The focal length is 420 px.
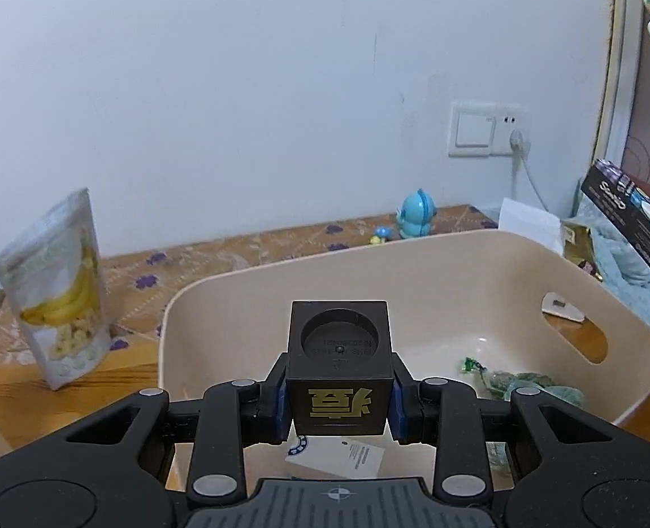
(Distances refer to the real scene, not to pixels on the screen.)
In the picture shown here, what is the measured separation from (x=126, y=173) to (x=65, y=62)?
169 mm

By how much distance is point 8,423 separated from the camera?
283mm

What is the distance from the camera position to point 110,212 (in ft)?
1.663

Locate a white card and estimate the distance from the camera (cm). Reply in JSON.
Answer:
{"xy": [341, 458], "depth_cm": 24.6}

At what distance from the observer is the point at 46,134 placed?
426 millimetres

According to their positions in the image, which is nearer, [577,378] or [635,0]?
[577,378]

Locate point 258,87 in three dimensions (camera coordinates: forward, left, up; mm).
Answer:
(497, 86, 223)

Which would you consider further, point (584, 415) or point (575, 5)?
point (575, 5)

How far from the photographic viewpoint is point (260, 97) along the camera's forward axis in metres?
0.506

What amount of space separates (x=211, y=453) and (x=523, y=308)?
0.342 m

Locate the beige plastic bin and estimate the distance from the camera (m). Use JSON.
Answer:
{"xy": [454, 266], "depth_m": 0.349}

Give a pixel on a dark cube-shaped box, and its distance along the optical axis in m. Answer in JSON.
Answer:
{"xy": [339, 373], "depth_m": 0.114}

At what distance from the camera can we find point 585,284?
281mm

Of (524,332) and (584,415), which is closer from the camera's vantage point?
(584,415)

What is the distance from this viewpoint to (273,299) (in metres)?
0.304

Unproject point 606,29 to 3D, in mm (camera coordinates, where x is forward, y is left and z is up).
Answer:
(608, -563, 476)

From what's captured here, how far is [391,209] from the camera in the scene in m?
0.655

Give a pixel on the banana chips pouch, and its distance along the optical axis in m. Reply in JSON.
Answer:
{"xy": [59, 294], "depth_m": 0.311}

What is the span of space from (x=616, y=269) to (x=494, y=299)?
0.342m

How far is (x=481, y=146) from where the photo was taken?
25.47 inches

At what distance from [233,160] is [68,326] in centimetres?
30.5
